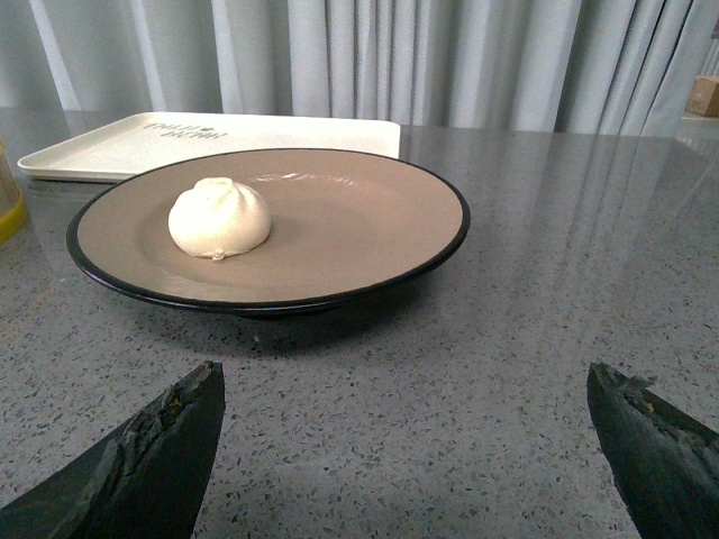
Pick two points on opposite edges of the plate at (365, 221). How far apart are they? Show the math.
Actual size ≈ 20.2 cm
Opposite edges: (67, 239), (468, 225)
Size in the image = √((468 − 67)² + (239 − 225)²) = 401 px
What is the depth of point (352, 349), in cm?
22.5
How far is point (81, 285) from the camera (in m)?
0.273
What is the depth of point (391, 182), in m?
0.319
